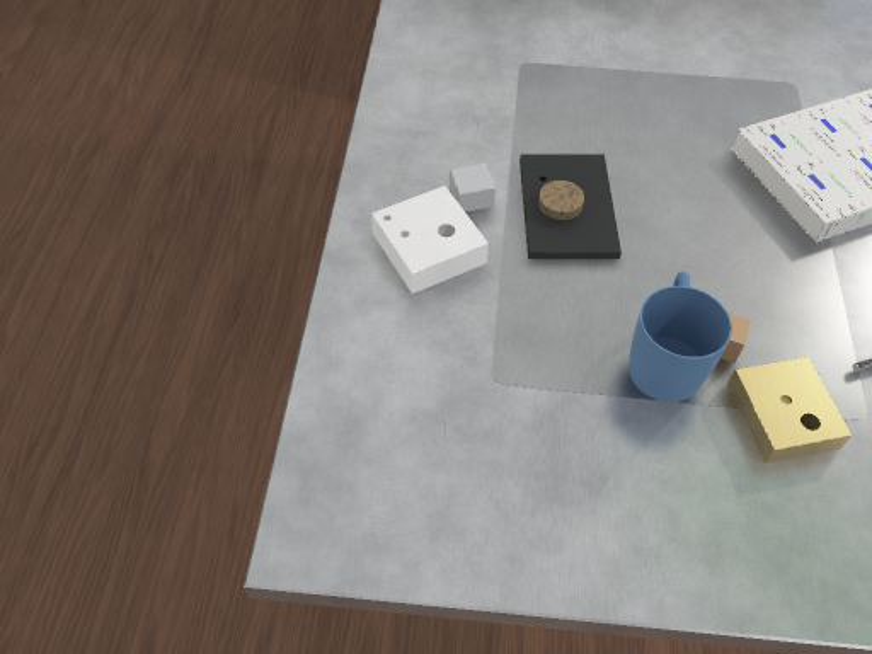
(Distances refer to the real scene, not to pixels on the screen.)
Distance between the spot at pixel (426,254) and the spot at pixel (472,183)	11 centimeters
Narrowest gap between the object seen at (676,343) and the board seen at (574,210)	7 centimeters
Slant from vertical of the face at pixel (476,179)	90°
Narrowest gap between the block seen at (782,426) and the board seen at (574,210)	16 centimeters
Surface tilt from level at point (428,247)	0°
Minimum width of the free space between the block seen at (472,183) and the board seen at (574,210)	3 centimeters
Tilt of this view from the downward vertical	36°
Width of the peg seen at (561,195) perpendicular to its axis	4 centimeters
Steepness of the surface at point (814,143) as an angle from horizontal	0°
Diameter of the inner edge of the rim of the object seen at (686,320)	7 centimeters
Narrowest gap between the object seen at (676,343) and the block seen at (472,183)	20 centimeters
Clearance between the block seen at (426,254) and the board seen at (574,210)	4 centimeters
